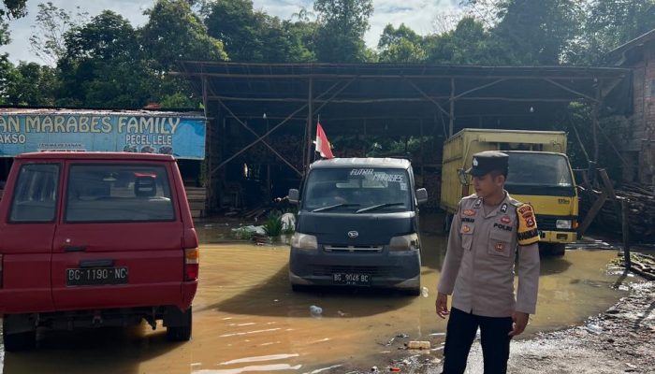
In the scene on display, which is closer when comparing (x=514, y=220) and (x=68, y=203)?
(x=514, y=220)

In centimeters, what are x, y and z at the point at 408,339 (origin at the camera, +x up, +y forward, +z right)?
(-159, 556, 84)

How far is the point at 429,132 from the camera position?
21875 mm

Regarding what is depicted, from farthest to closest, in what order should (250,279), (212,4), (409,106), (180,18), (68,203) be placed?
(212,4) > (180,18) > (409,106) > (250,279) > (68,203)

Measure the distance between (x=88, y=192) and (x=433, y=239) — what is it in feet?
33.9

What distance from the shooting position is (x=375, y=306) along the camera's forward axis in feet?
22.6

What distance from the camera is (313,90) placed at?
18.6 metres

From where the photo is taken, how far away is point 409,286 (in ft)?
23.1

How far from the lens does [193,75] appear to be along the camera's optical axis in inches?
665

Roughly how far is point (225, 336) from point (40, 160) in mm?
2519

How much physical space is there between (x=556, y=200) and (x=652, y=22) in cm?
2025

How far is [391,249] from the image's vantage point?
697 cm

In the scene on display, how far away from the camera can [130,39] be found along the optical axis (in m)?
28.3

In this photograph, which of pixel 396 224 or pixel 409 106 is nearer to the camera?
pixel 396 224

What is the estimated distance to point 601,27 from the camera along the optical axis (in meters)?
26.5

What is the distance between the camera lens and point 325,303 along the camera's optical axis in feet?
22.9

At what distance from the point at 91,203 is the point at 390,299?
4.12 m

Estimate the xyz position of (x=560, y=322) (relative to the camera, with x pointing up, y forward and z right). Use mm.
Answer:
(-1585, 6266, 2737)

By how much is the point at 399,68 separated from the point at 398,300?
34.2ft

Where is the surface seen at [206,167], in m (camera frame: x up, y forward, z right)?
(0.66, 18.36, -4.16)

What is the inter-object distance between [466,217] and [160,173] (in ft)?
9.25

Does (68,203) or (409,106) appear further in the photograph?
(409,106)

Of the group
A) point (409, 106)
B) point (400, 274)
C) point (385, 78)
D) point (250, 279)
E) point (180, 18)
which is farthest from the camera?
point (180, 18)
